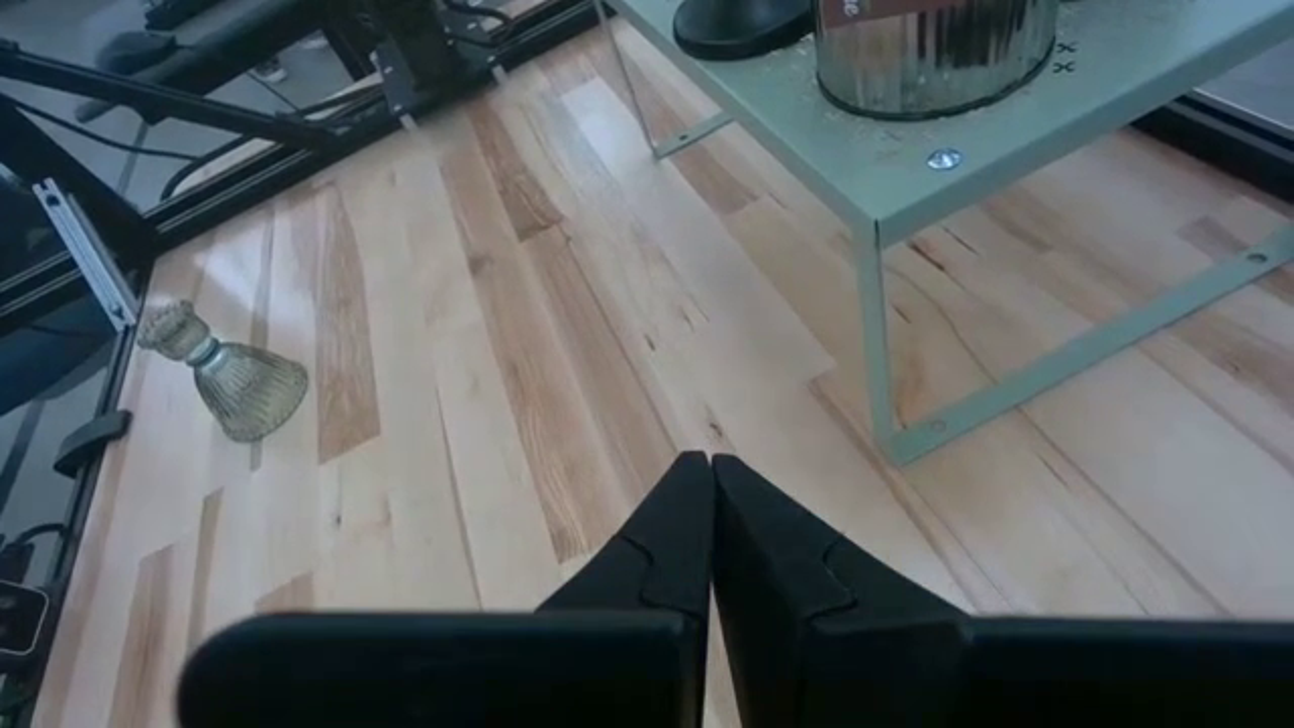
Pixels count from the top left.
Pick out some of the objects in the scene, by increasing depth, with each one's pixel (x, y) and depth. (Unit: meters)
green metal stand: [1096, 344], 0.306 m
black round object: [126, 53], 0.853 m

